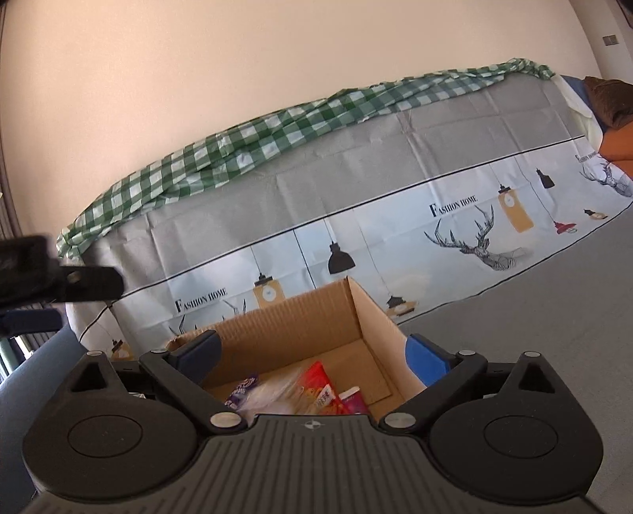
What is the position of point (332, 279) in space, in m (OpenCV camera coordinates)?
(0.040, 0.030, 0.629)

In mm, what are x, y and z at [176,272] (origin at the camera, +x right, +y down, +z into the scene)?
(-317, 17, 638)

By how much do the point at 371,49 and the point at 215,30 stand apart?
1.596ft

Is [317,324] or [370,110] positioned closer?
[317,324]

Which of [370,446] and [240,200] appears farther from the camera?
[240,200]

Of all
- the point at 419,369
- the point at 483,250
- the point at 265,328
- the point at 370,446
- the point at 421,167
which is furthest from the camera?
the point at 421,167

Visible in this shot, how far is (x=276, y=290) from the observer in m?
0.636

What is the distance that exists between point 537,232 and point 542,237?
0.022 metres

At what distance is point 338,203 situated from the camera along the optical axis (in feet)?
2.100

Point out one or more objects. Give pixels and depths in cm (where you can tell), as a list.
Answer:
- red packet (317, 390): 31.6 cm
- box (301, 324): 41.5 cm
- clear bag (269, 395)
- pink pack (352, 399): 30.8 cm

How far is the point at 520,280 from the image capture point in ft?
1.456

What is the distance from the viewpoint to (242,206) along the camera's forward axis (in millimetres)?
632

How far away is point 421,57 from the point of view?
689mm

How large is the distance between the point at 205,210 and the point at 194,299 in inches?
8.03

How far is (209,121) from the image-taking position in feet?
2.388

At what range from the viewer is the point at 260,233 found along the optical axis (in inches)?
25.09

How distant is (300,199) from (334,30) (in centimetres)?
57.4

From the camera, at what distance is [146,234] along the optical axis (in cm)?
62.8
